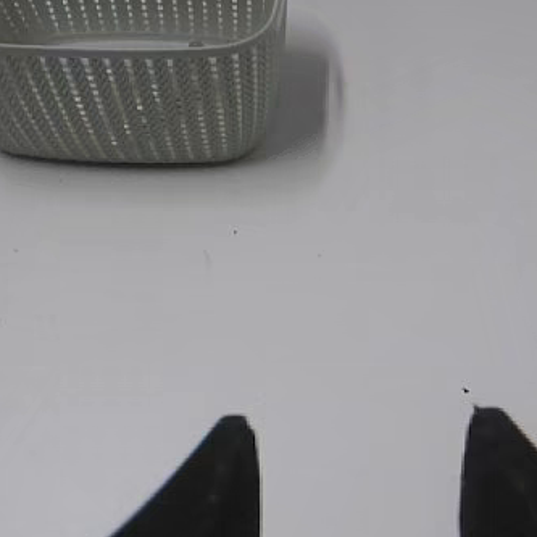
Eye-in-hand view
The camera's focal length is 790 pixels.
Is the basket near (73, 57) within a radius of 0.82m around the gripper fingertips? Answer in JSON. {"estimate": true}
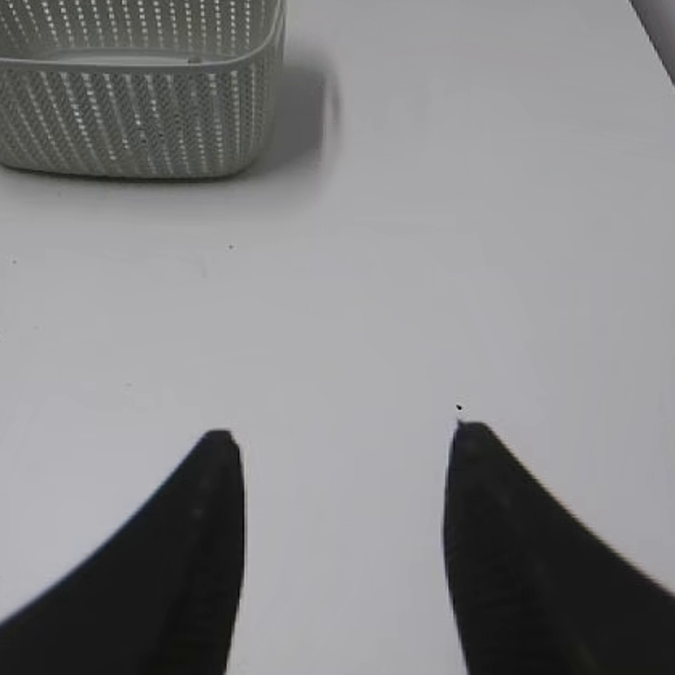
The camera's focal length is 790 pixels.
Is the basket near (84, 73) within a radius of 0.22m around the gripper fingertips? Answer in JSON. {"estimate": false}
